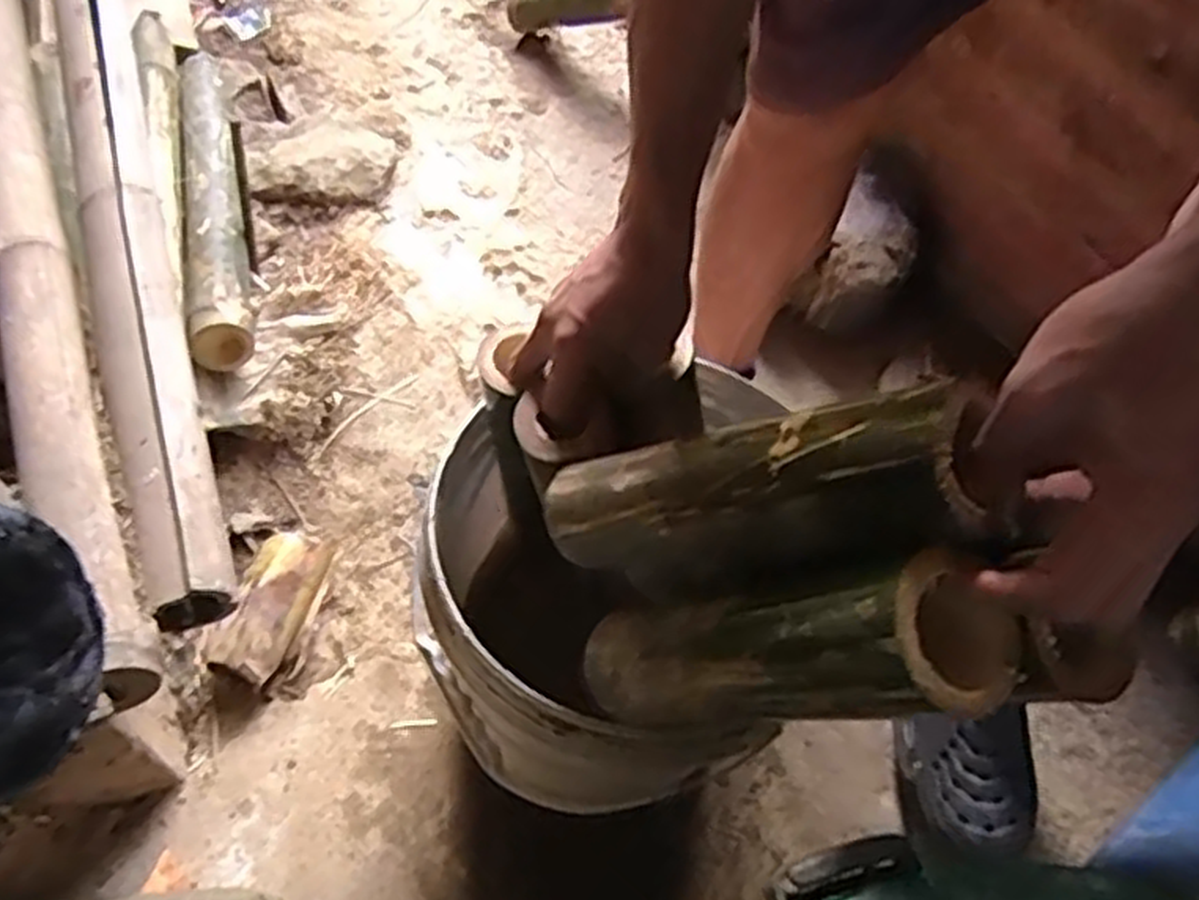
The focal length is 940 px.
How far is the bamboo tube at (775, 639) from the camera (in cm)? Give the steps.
Edge pixels: (585, 645), (1021, 634)
Real size ≈ 21.1 cm
Size in the image = √((1021 - 585)² + (645 - 634)²) = 436 px
Distance from the camera = focal length · real size / size in the image = 940 · 21.1 / 436 = 45.5 cm
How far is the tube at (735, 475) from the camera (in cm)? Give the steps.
Edge pixels: (547, 532), (957, 439)
Real size ≈ 20.3 cm
Size in the image = √((957 - 547)² + (532 - 439)²) = 420 px
Distance from the camera = focal length · real size / size in the image = 940 · 20.3 / 420 = 45.4 cm
